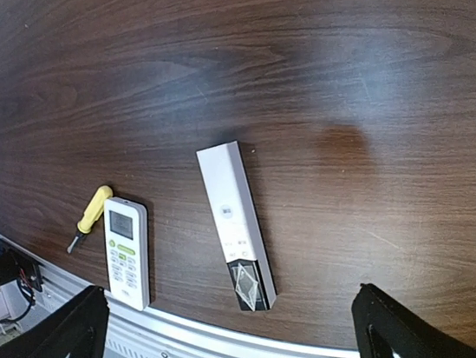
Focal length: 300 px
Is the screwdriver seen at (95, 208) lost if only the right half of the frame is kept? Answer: yes
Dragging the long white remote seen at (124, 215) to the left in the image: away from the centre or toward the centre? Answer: away from the centre
